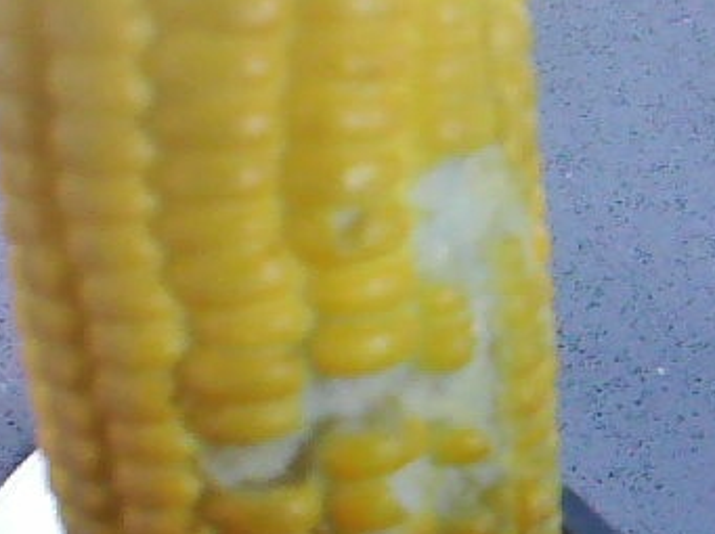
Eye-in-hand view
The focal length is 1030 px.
(1) Camera-to-pixel (458, 30) range? Answer in centimetres. Answer in a sentence.
Solution: It's roughly 7.9 cm from the lens.
(2) 90 cm — is pixel (676, 505) closer than that to the camera? Return a boolean.
Solution: True
(3) Which is closer: pixel (632, 220), pixel (470, 84)? Tell me briefly.
Solution: Pixel (470, 84), I think.
(4) Any idea how far pixel (470, 84) is from pixel (458, 30)? Answer in centimetres. Tell me briefly.
Solution: Best guess: 0.4 cm.
